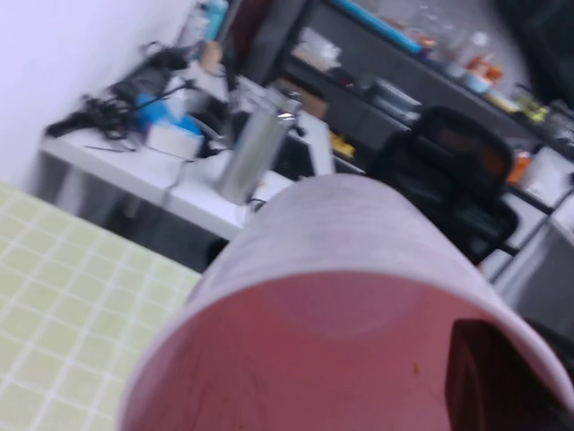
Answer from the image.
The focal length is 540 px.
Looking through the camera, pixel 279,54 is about 227.6 centimeters away.
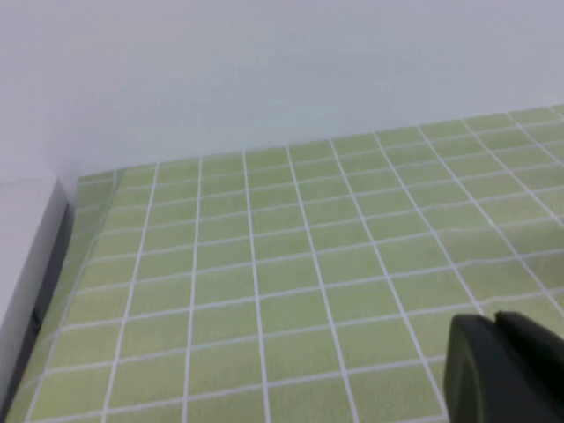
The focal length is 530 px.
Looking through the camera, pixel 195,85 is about 51.6 centimeters away.
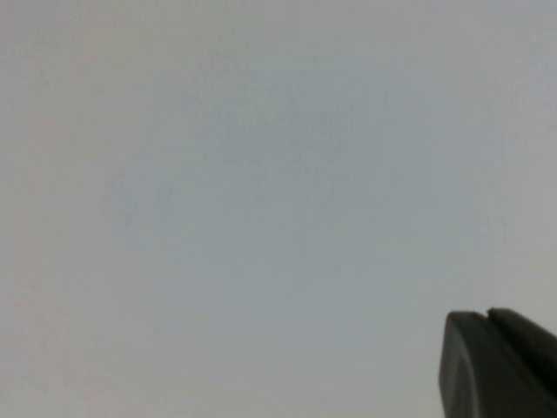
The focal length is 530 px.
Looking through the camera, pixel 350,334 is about 40.8 centimeters away.
